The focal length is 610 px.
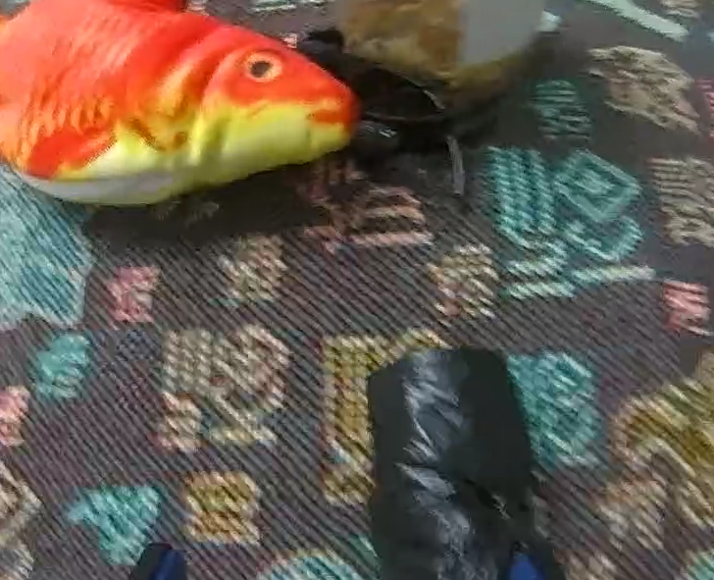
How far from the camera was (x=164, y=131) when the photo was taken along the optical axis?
17.6cm

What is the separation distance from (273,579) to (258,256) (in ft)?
0.339

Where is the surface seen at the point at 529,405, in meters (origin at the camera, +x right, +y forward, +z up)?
(0.051, 0.173, -0.033)

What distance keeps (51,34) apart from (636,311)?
0.222m

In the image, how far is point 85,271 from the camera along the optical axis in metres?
0.206

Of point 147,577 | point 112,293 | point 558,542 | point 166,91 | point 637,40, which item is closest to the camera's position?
point 147,577

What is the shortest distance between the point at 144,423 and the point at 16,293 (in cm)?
8.0

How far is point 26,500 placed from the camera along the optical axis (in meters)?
0.171

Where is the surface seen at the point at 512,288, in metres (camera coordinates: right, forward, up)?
(0.049, 0.189, 0.002)

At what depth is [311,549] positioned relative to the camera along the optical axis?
0.159 metres

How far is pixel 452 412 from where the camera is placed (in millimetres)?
144

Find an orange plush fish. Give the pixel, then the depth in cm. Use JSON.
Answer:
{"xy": [145, 83], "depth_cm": 17.5}

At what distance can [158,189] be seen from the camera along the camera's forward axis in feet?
0.621

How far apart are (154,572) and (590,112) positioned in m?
0.215

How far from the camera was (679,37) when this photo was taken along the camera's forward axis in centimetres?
23.9

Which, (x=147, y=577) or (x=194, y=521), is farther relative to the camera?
(x=194, y=521)

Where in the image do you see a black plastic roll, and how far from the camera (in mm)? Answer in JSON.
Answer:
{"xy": [454, 535], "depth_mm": 129}

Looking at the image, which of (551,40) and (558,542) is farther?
(551,40)

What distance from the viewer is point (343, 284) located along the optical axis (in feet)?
0.636
